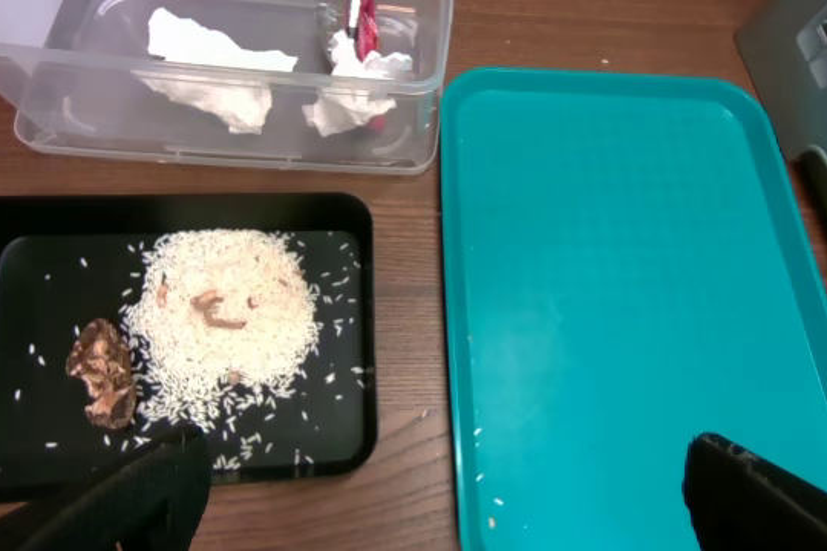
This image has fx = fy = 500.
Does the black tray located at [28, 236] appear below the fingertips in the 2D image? No.
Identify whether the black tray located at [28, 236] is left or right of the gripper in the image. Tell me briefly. Looks like left.
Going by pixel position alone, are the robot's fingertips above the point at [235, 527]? Yes.
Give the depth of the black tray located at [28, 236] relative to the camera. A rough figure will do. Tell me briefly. Maybe 35 cm.
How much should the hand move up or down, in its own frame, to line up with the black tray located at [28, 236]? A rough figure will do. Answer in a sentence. Move the gripper 5 cm down.
